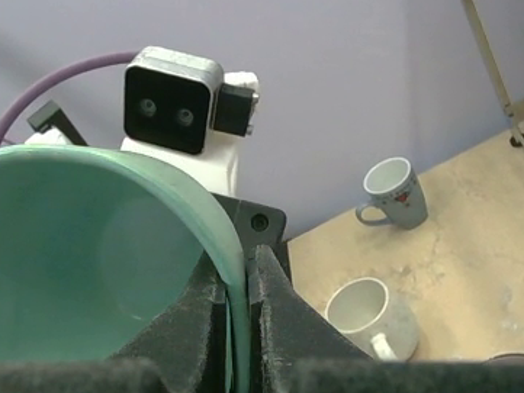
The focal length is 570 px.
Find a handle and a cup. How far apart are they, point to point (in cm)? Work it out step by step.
Handle: pixel (381, 344), depth ≈ 59.3 cm
Cup: pixel (394, 189), depth ≈ 75.1 cm
Offset across the image ≈ 17.2 cm
Depth offset = 75.1 - 59.3 = 15.8 cm
Distance = √(offset across the image² + depth offset²) = √(17.2² + 15.8²) = 23.4 cm
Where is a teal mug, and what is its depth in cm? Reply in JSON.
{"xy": [48, 251], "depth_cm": 16.2}
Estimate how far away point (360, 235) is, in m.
0.862
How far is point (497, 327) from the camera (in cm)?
62.0
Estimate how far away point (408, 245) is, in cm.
78.8
